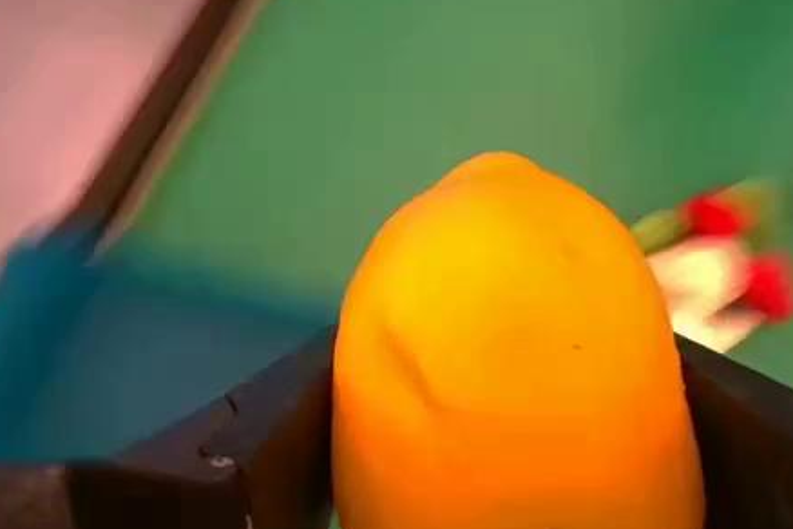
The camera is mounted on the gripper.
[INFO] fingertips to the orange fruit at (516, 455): 4.0 centimetres
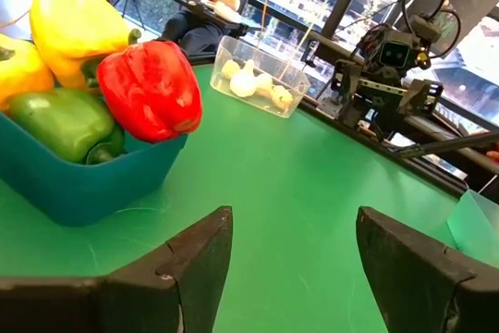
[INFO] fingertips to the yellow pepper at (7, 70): 25.3 centimetres
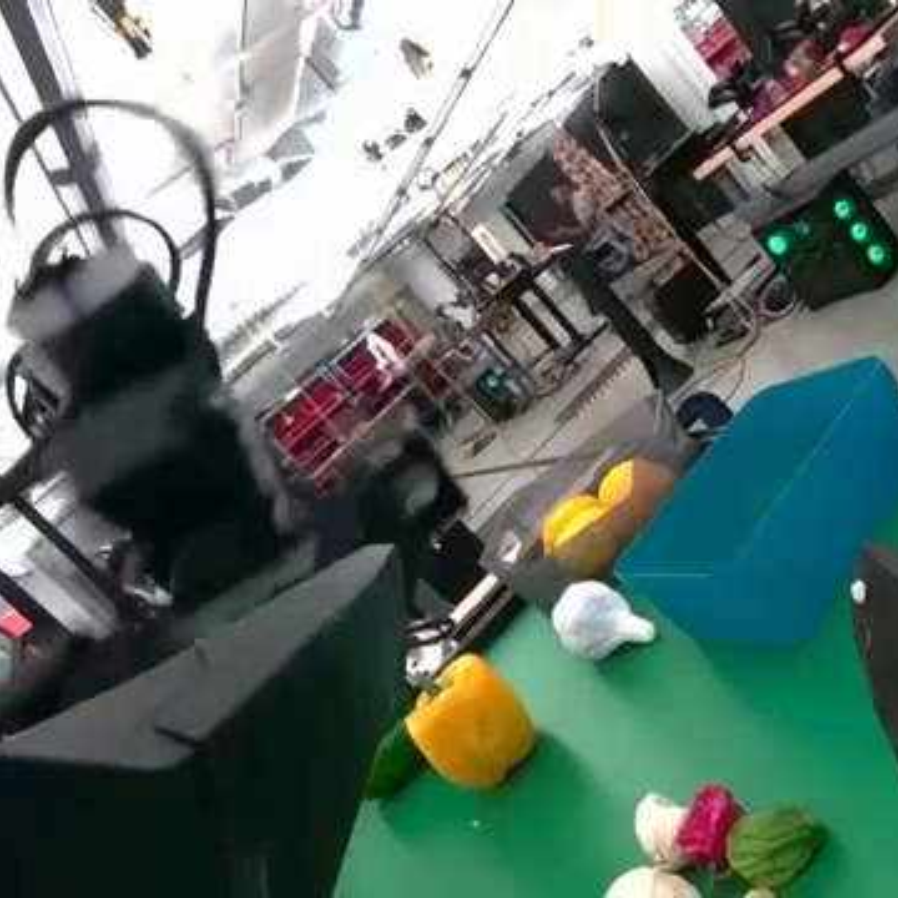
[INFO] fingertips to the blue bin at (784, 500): 34.2 centimetres
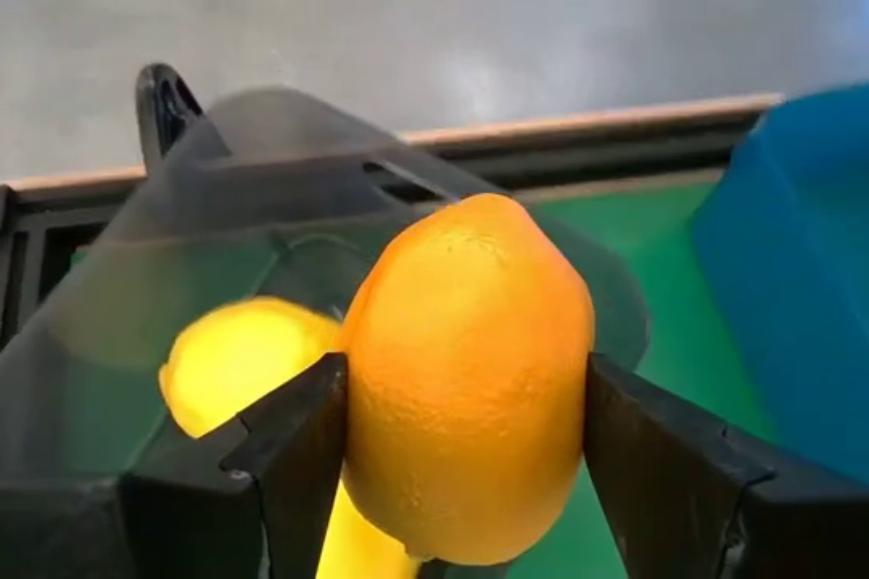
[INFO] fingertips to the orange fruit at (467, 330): 1.9 centimetres
